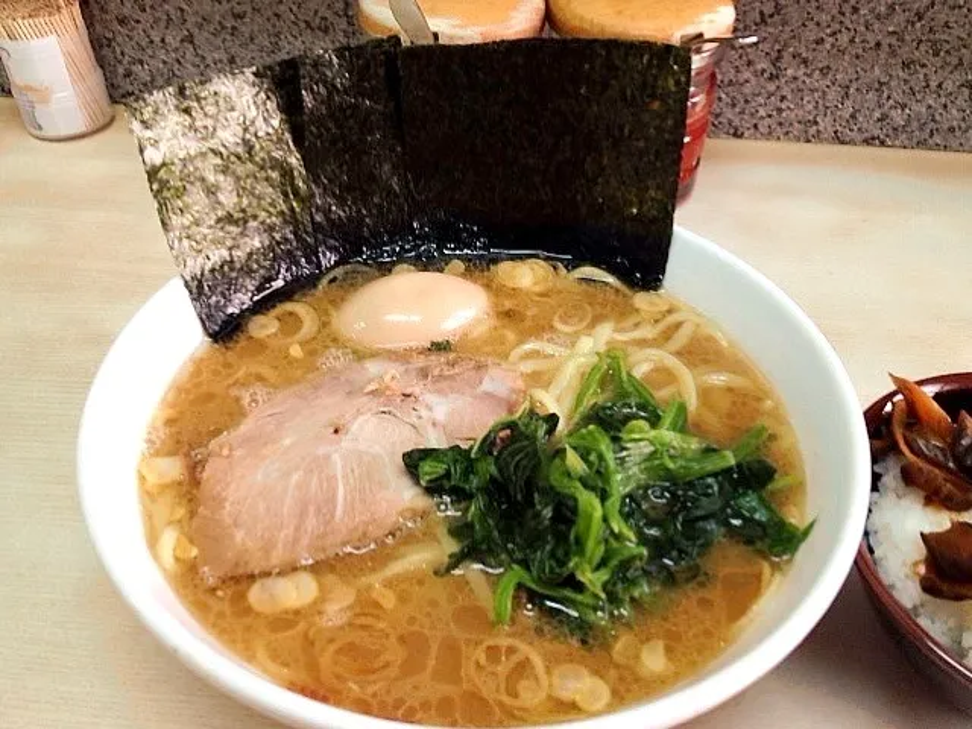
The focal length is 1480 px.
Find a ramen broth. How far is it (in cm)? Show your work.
Position in the image: (451, 614)
Edge pixels: (160, 559), (802, 486)
Size in the image = sqrt((802 - 160)**2 + (559 - 486)**2) = 646 px
Real size ~ 17.7 cm
Depth = focal length * real size / size in the image = 1480 * 17.7 / 646 = 40.6 cm
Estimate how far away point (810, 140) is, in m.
0.636
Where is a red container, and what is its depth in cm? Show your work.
Position in the image: (699, 111)
Edge pixels: (682, 199), (710, 43)
Size in the image = sqrt((710 - 682)**2 + (199 - 43)**2) = 158 px
Real size ~ 6.0 cm
Depth = focal length * real size / size in the image = 1480 * 6.0 / 158 = 56.2 cm
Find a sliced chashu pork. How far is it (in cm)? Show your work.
Position in the image: (336, 459)
Edge pixels: (196, 541), (497, 365)
Size in the image = sqrt((497 - 196)**2 + (541 - 365)**2) = 349 px
Real size ~ 10.0 cm
Depth = focal length * real size / size in the image = 1480 * 10.0 / 349 = 42.4 cm
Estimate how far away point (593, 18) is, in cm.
53.8
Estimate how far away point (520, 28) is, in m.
0.544
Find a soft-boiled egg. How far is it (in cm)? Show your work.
Position in the image: (412, 310)
Edge pixels: (334, 321), (488, 299)
Size in the image = sqrt((488 - 334)**2 + (321 - 299)**2) = 156 px
Real size ~ 5.1 cm
Depth = focal length * real size / size in the image = 1480 * 5.1 / 156 = 48.4 cm
